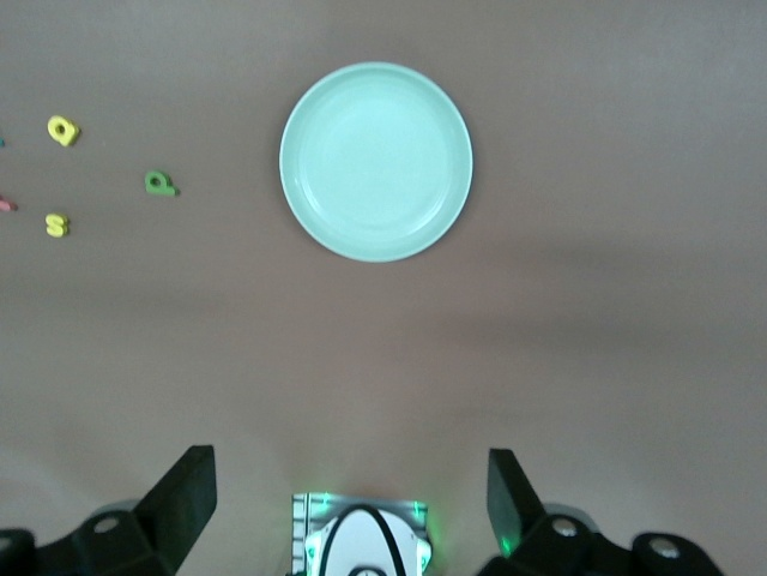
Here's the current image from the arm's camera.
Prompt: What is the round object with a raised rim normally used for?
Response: It is normally used for serving or holding food.

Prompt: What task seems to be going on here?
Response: The gripper may be about to handle the items on the surface, but it isn't holding anything yet, so the exact task isn't clear.

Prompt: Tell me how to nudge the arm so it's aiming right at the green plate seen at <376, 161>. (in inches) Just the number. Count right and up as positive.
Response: (+0.2, +6.2)

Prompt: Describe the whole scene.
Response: A pale turquoise plate sits on a plain grey-brown surface, with a few small colourful letter-shaped pieces to its left. Two black gripper fingers reach in from the bottom corners, and a white and grey device with a green glow is between them.

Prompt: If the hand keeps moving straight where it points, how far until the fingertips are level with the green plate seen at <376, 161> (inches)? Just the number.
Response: 13.7

